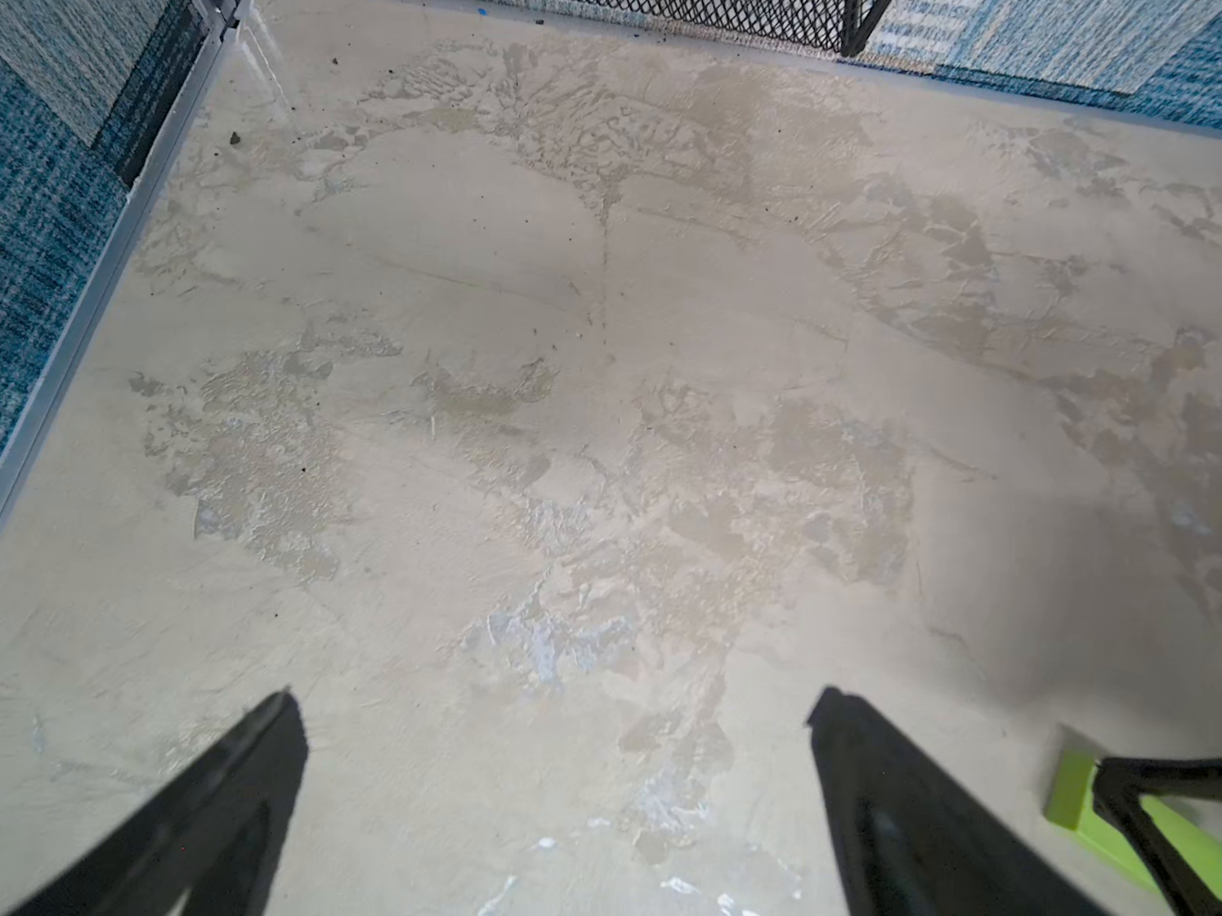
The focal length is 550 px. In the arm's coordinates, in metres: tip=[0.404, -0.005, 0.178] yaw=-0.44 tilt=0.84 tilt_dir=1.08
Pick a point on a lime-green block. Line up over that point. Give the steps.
Lime-green block: pixel (1215, 860)
Going straight down, the gripper lands at: (561, 673)
Offset right in the image ≈ 0.260 m
Offset up in the image ≈ -0.064 m
Image right, in the arm's axes = (cos(yaw), sin(yaw)) = (cos(-0.44), sin(-0.44)) = (0.905, -0.426)
Image up, in the arm's axes = (-sin(yaw), cos(yaw)) = (0.426, 0.905)
Move = offset right × image right + offset up × image up = 0.260 × (0.905, -0.426) + (-0.064) × (0.426, 0.905) = (0.208, -0.169) m
Target = tip + move = (0.404, -0.005) + (0.208, -0.169) = (0.612, -0.174) m
Length of the move = √(0.208² + (-0.169)²) = 0.268 m
Lined up already (within 0.02 m)? 0.268 ≥ 0.02, so no
